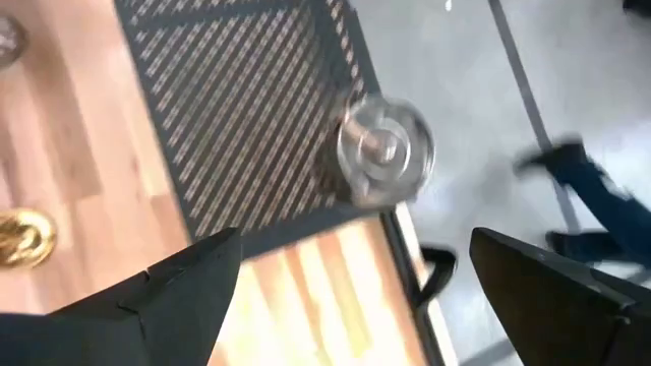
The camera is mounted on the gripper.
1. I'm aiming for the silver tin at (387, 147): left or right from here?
Right
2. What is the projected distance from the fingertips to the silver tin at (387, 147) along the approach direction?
Around 0.137 meters
